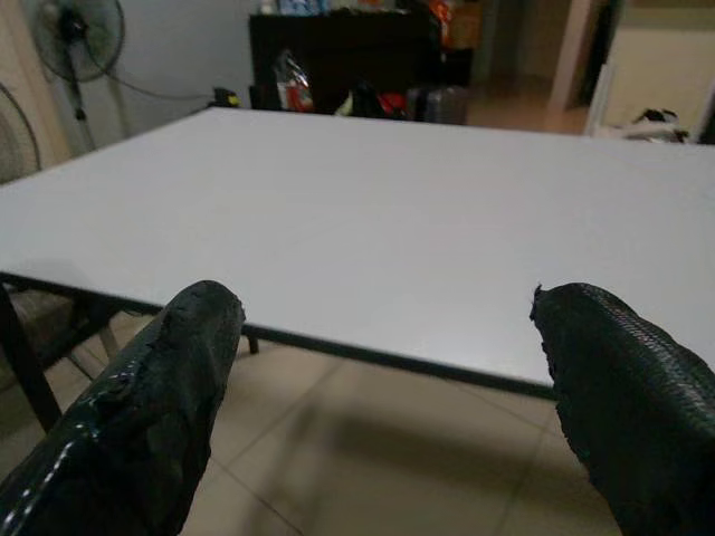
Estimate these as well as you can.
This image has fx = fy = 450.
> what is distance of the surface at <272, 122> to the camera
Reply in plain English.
It's 89.3 cm away.
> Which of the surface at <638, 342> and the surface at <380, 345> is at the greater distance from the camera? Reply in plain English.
The surface at <380, 345> is more distant.
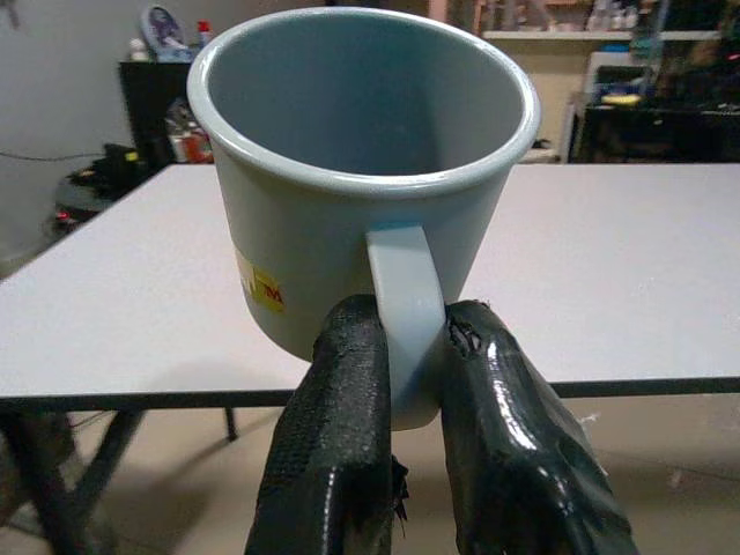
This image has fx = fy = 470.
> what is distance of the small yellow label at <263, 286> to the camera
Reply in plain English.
It's 12.3 cm away.
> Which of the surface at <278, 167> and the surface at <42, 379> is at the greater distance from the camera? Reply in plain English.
The surface at <42, 379> is more distant.
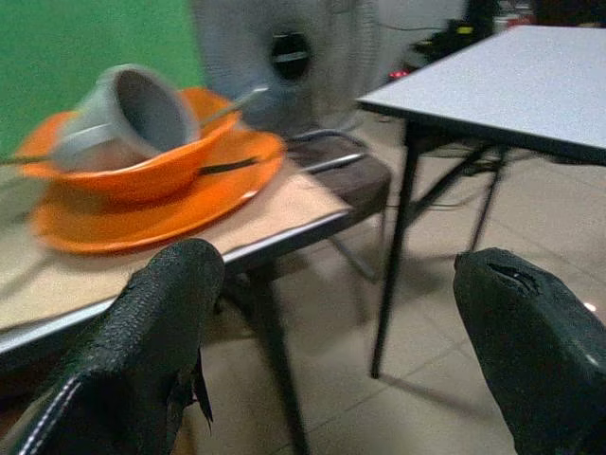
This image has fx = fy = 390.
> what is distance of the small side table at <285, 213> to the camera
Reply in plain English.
It's 32.5 cm away.
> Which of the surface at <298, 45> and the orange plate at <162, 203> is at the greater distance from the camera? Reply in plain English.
The surface at <298, 45> is more distant.
